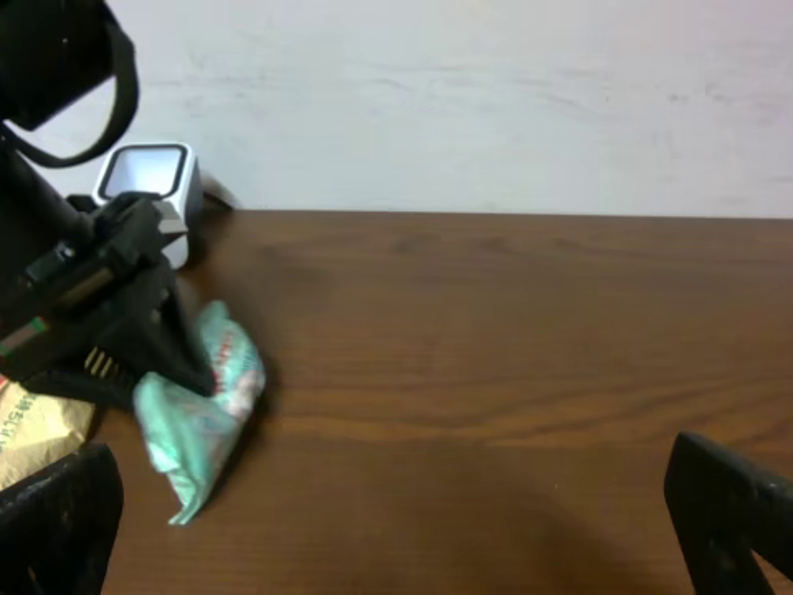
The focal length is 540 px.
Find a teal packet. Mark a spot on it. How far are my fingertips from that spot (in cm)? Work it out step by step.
Where the fingertips would meet: pixel (382, 492), depth: about 9.5 cm
Teal packet: pixel (192, 423), depth: about 27.2 cm
Ahead = object depth - fingertip depth = 27.2 - 9.5 = 17.7 cm
Right of the fingertips: about -9.7 cm
Down from the fingertips: about 3.1 cm
Distance = sqrt(ahead^2 + right^2 + down^2) = sqrt(17.7^2 + (-9.7)^2 + 3.1^2) = 20.4 cm
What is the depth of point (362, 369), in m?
0.380
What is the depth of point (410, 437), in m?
0.326
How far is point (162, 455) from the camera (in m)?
0.259
